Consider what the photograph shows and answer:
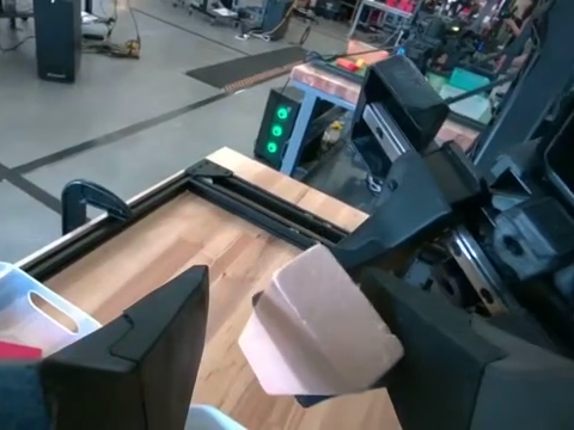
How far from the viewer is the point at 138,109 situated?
2.757 metres

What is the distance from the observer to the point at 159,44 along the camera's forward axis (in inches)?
163.34

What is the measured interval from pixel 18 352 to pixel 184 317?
0.339 m

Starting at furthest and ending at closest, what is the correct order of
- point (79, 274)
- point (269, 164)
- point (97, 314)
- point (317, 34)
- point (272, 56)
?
1. point (317, 34)
2. point (272, 56)
3. point (269, 164)
4. point (79, 274)
5. point (97, 314)

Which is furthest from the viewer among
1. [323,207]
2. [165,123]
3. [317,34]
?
[317,34]

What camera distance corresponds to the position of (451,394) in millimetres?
71

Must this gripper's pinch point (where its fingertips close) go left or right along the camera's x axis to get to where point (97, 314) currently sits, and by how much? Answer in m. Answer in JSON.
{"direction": "left", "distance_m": 0.199}

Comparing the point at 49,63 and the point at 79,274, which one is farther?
the point at 49,63

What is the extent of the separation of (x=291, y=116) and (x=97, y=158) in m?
1.165

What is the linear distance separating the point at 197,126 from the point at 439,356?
290.3 centimetres

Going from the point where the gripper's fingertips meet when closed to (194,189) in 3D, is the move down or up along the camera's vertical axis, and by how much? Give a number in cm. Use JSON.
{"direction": "up", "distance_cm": 6.2}

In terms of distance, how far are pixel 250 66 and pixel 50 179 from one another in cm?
287.0

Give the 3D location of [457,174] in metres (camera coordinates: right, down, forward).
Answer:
(0.073, -0.017, 0.172)

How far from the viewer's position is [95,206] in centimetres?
49.1

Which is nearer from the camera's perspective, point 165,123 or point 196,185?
point 196,185

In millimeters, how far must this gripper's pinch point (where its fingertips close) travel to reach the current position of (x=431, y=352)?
43

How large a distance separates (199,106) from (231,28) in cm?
272.4

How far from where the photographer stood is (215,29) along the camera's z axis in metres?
5.068

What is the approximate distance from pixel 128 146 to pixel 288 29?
3.875m

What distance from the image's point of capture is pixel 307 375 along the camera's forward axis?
3.67 inches

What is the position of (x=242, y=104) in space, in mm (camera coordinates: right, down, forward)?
(-402, -977, 3408)

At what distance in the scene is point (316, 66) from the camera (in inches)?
67.44

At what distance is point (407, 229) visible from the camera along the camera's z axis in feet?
0.559

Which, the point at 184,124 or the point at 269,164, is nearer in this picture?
the point at 269,164

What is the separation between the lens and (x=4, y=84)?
249.5 centimetres

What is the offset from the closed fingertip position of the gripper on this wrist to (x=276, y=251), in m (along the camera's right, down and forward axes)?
(-0.017, 0.033, 0.455)

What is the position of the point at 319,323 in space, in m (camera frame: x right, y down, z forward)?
(0.007, 0.024, 0.086)
